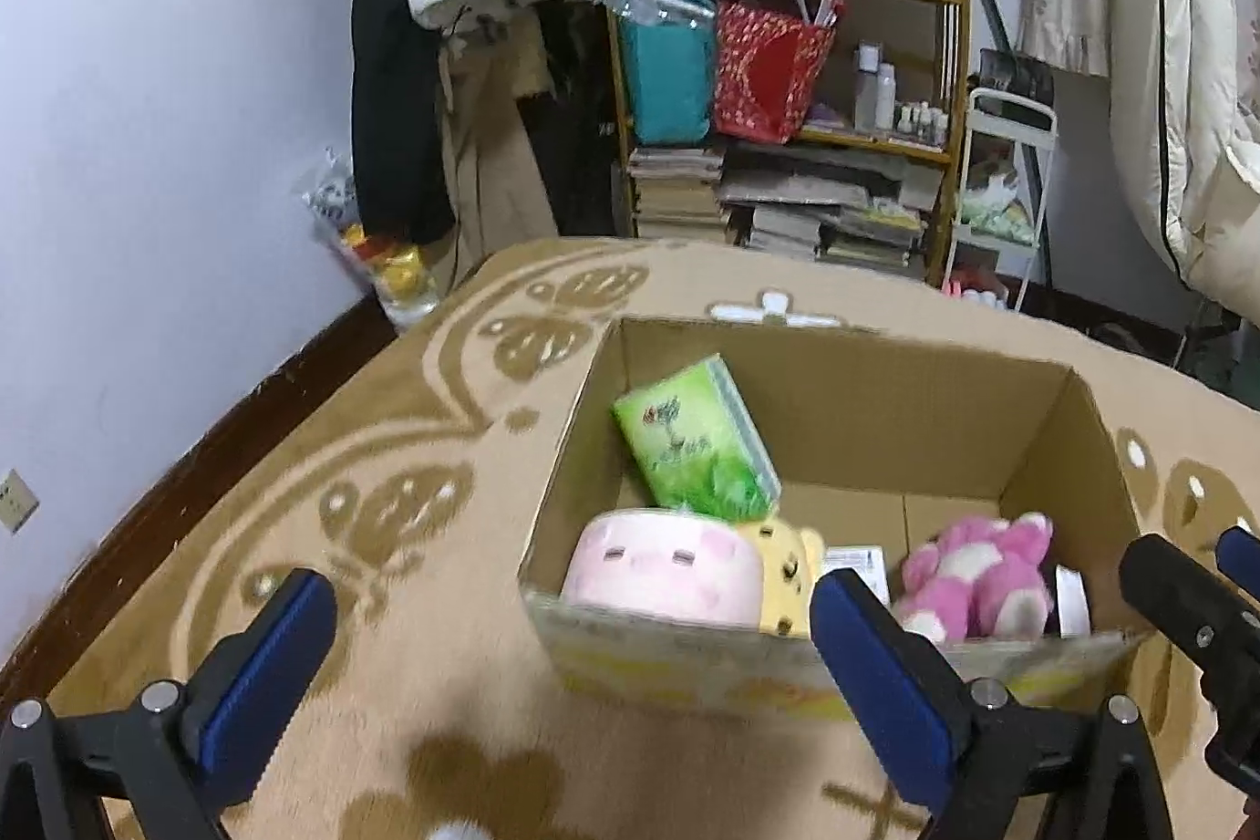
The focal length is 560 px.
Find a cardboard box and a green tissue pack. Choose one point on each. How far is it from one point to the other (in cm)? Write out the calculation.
Cardboard box: pixel (893, 439), depth: about 26.3 cm
Green tissue pack: pixel (696, 443), depth: about 24.6 cm
Gap in the image plane: about 11.4 cm
Depth gap = 26.3 - 24.6 = 1.7 cm
Total distance = sqrt(gap in the image plane^2 + depth gap^2) = sqrt(11.4^2 + 1.7^2) = 11.5 cm
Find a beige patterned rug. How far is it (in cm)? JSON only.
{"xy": [462, 826], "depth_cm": 19.4}
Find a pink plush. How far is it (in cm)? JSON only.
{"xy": [974, 583], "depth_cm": 17.6}
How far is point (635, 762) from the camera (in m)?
0.21
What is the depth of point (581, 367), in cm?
42.8
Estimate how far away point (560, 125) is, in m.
1.10
